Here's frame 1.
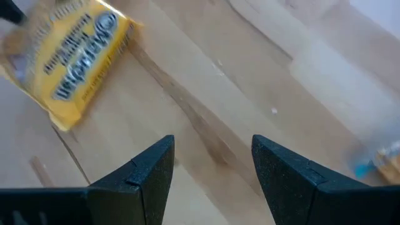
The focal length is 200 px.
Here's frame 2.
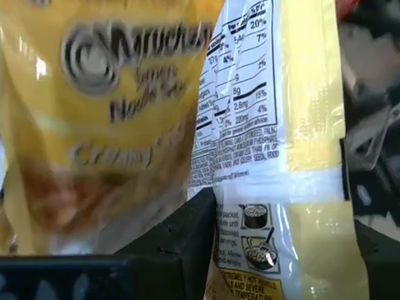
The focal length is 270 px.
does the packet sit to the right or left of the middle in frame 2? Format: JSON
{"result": "right"}

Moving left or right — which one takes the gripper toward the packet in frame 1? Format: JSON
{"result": "left"}

